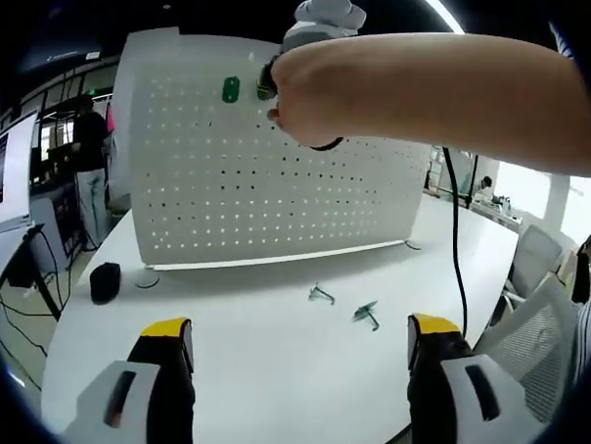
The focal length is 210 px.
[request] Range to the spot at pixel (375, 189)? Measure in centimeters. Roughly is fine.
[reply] 46 cm
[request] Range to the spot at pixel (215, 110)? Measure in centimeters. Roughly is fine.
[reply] 27 cm
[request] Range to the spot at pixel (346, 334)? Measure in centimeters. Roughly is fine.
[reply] 26 cm
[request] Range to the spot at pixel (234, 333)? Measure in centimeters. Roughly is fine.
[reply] 24 cm
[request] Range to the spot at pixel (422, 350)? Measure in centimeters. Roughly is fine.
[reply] 7 cm
